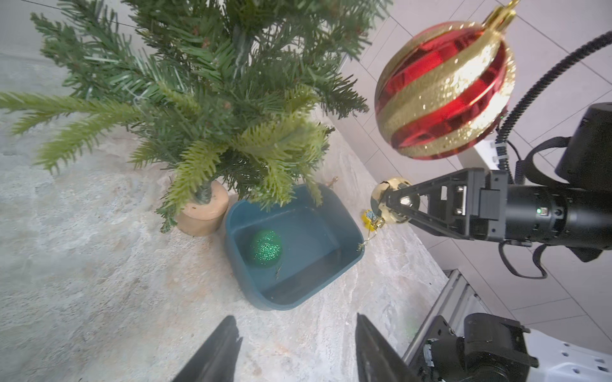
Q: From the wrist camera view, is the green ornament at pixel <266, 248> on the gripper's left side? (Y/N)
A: Y.
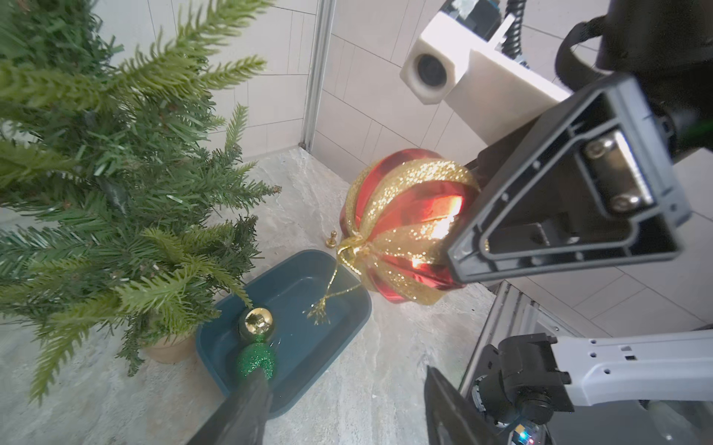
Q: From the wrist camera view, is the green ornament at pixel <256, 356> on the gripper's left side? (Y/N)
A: Y.
